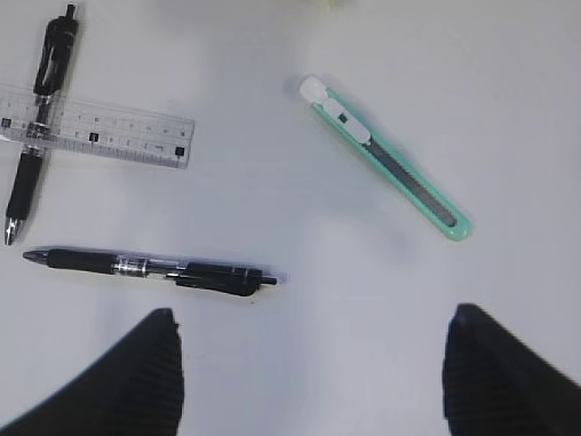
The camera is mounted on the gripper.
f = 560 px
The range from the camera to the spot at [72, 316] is 337 mm.
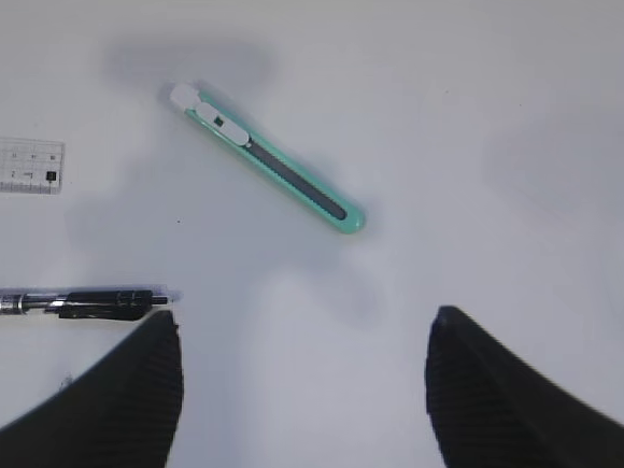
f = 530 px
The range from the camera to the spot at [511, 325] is 295 mm.
